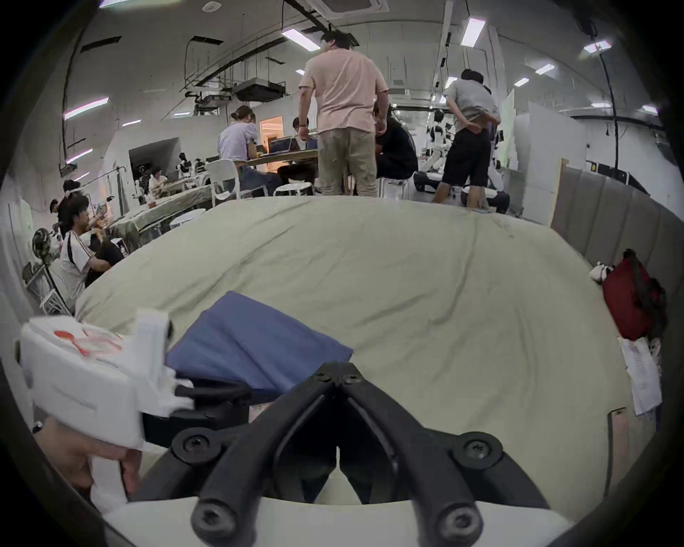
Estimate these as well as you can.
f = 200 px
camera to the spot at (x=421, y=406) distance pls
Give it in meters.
About 0.179 m
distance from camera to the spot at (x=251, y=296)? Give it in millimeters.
About 347 mm
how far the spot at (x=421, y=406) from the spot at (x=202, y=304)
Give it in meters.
About 0.396 m
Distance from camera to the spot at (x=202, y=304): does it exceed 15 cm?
Yes
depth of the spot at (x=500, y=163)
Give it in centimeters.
About 197.7 cm
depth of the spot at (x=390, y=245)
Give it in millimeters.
About 491 mm
